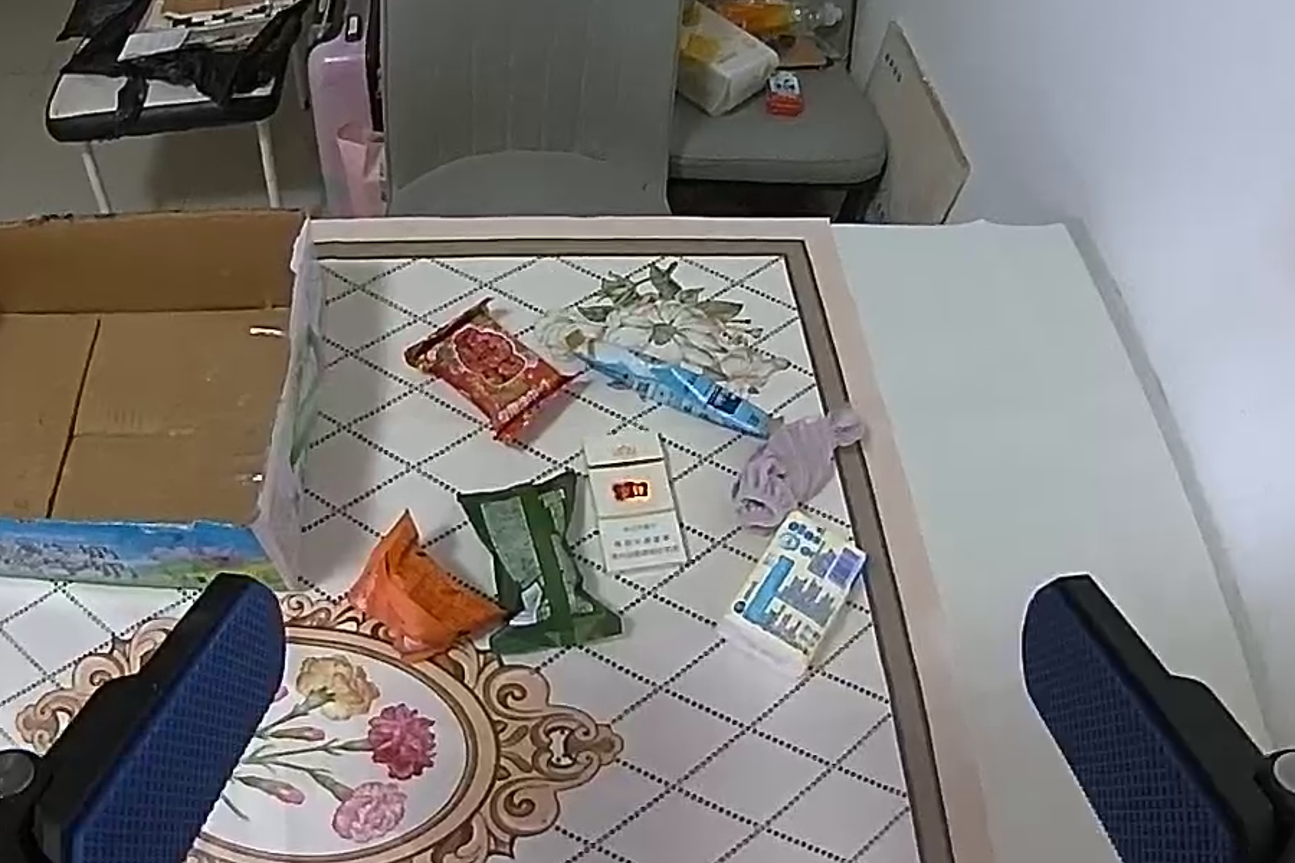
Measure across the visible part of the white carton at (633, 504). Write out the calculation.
True size: about 10.3 cm
Edges: (617, 432), (648, 571)
Apparent size = sqrt((648 - 617)^2 + (571 - 432)^2) = 142 px
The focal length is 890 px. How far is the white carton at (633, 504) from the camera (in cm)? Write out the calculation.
Distance from the camera = focal length * true size / apparent size = 890 * 10.3 / 142 = 64.6 cm
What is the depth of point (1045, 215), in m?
0.974
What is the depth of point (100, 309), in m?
0.648
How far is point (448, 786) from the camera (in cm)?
48.5
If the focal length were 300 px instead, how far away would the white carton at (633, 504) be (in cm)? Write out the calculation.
Distance from the camera = focal length * true size / apparent size = 300 * 10.3 / 142 = 21.8 cm
